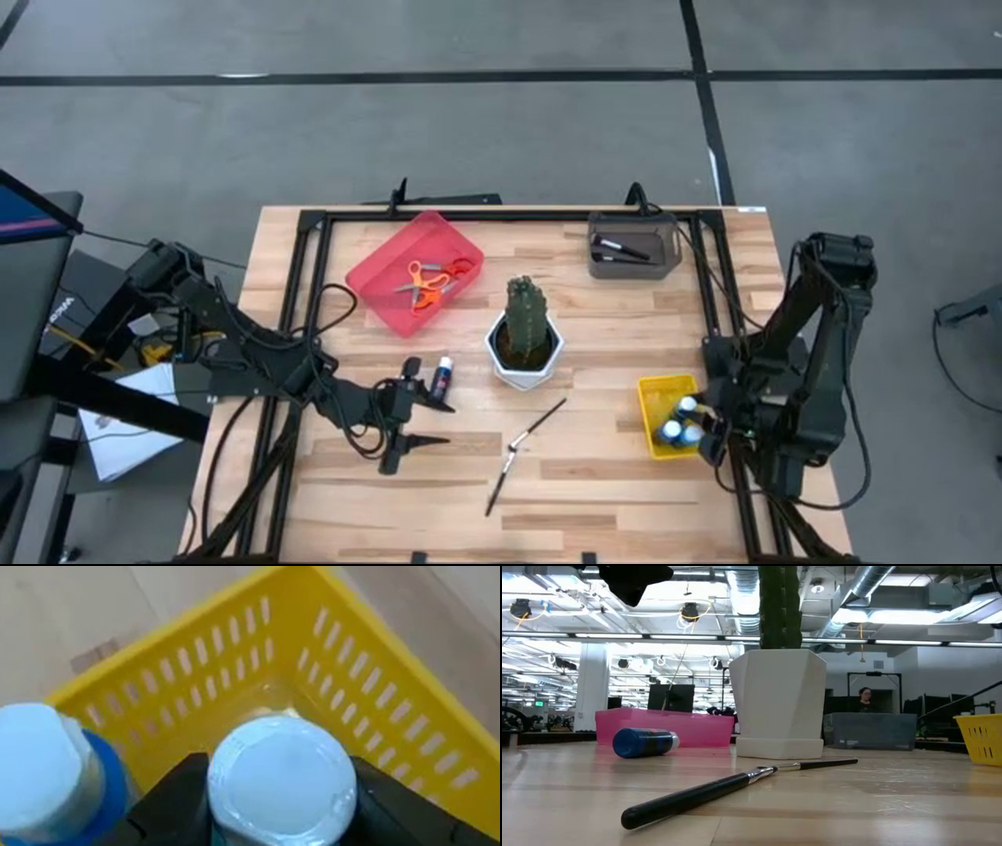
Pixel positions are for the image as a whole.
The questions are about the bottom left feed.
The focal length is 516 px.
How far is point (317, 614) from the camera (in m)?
0.18
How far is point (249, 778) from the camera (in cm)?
8.7
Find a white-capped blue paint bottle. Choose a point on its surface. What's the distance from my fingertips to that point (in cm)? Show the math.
Where the fingertips would meet: pixel (275, 775), depth ≈ 10.9 cm
White-capped blue paint bottle: pixel (279, 797), depth ≈ 8.6 cm
Ahead = object depth − fingertip depth = 8.6 − 10.9 = -2.3 cm
Right of the fingertips ≈ -0.2 cm
Down from the fingertips ≈ 0.0 cm
Straight-line distance = √(ahead² + right² + down²) = √((-2.3)² + (-0.2)² + 0.0²) = 2.3 cm
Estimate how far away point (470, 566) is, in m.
0.24
